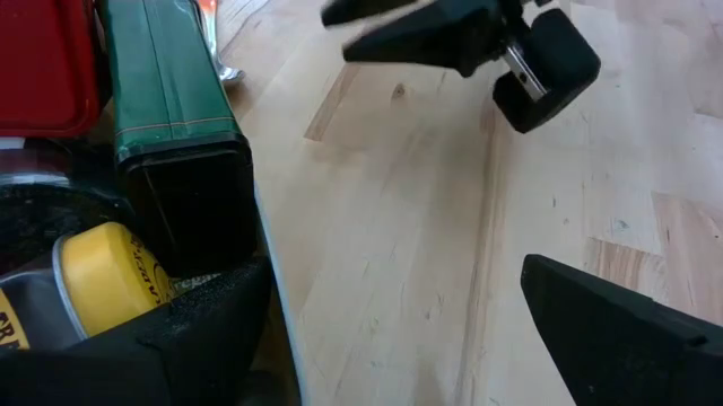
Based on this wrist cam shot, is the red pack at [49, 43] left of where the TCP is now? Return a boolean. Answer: true
